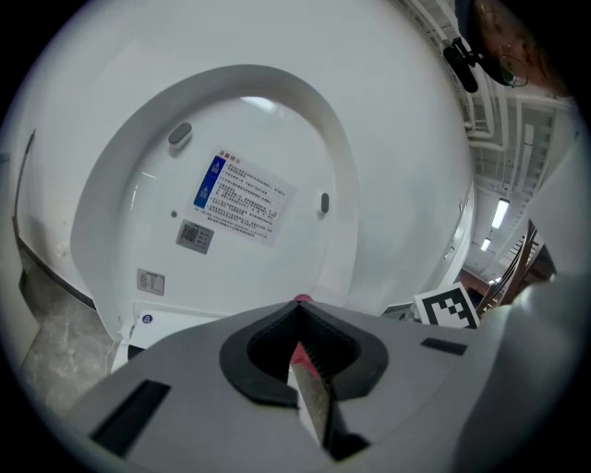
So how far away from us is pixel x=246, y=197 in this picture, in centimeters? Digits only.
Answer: 20.7
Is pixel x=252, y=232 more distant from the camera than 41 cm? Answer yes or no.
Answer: No.
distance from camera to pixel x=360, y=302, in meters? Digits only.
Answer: 0.784
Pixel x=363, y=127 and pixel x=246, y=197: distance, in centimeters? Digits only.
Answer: 48.6
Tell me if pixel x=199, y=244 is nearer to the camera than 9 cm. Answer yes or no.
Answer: No.
